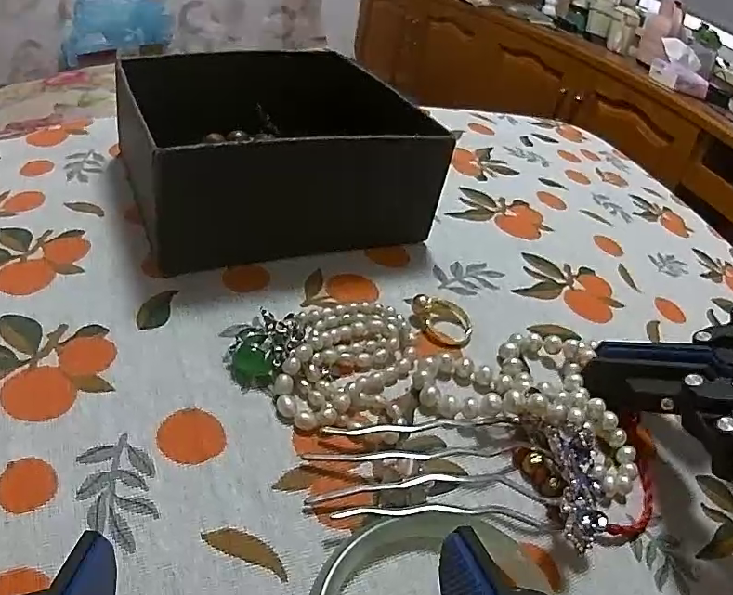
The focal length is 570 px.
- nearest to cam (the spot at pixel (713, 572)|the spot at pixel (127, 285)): the spot at pixel (713, 572)
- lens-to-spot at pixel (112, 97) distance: 113.3 cm
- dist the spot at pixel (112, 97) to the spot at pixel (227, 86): 101.5 cm
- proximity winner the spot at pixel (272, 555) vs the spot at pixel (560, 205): the spot at pixel (272, 555)
